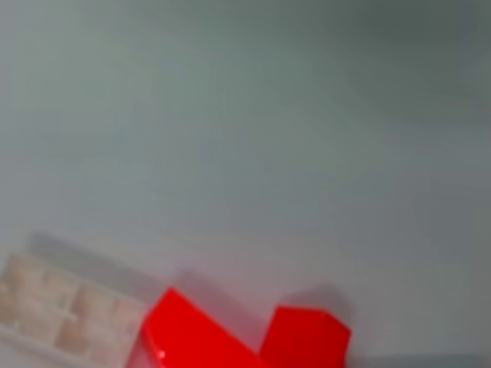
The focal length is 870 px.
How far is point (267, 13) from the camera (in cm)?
22.9
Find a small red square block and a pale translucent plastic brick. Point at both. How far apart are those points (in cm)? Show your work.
Small red square block: at (305, 345), depth ≈ 18.1 cm
Pale translucent plastic brick: at (48, 309), depth ≈ 18.2 cm
Gap across the image ≈ 5.4 cm
Depth gap = 18.2 − 18.1 = 0.1 cm
Total distance = √(gap across the image² + depth gap²) = √(5.4² + 0.1²) = 5.4 cm
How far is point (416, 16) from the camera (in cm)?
23.3
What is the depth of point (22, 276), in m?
0.185
